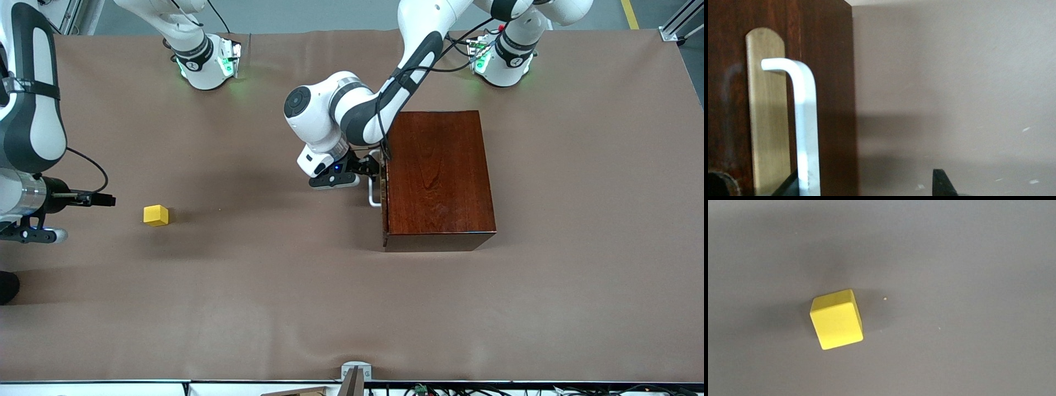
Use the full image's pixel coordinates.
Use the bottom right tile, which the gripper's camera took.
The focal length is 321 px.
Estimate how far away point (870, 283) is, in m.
0.388
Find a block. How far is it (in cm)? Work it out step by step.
Pixel: (838, 320)
Opposite edges: (829, 293), (842, 345)
Size in pixels = sqrt((842 - 829)^2 + (345 - 293)^2) = 54 px
True size: about 6.5 cm
Distance = focal length * true size / size in pixels = 321 * 6.5 / 54 = 38.6 cm
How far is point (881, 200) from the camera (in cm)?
35.1
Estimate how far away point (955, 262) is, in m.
0.377
